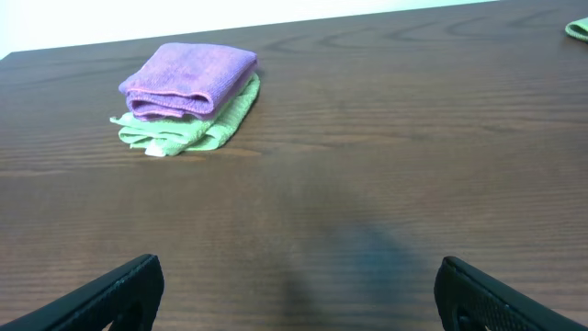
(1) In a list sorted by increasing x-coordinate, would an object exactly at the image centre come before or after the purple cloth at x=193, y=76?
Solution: after
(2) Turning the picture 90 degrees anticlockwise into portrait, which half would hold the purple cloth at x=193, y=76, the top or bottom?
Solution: bottom
